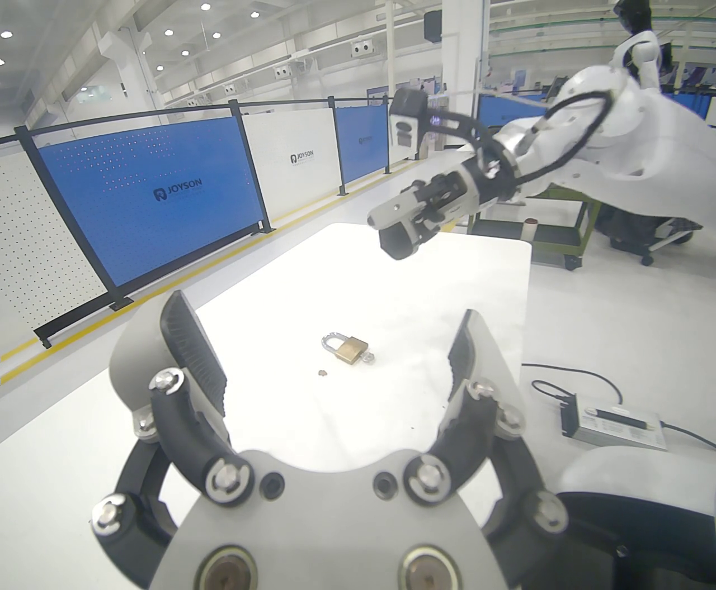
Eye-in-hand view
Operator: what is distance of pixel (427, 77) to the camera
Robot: 434cm.
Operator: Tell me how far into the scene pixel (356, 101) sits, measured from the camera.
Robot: 357cm.
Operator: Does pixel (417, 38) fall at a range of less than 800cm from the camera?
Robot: Yes.
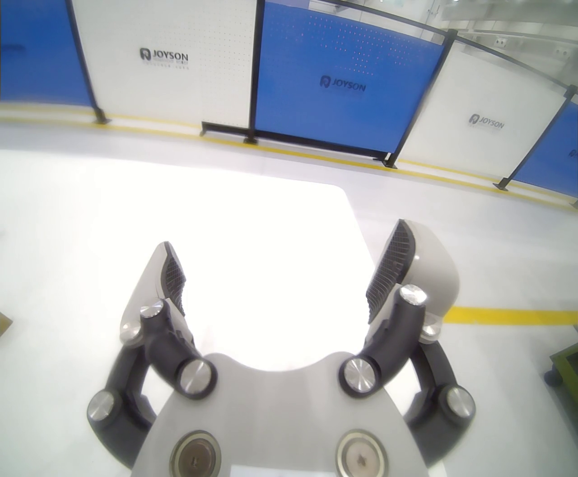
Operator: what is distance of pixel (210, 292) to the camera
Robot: 30cm.
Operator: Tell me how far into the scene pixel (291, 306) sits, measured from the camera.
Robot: 30cm.
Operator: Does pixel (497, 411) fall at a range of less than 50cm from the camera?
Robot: No.
